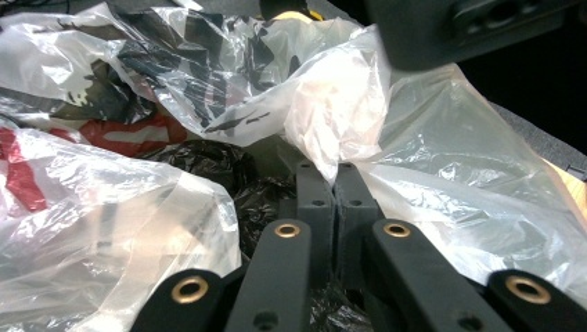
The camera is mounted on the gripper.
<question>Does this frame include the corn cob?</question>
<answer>No</answer>
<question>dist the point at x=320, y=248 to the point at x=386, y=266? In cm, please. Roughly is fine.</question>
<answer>About 2 cm</answer>
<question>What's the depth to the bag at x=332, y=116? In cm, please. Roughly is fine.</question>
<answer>About 11 cm</answer>
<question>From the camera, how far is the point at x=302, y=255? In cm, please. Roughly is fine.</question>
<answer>About 6 cm</answer>
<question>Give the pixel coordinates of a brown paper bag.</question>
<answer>I can't find the brown paper bag in this picture.</answer>
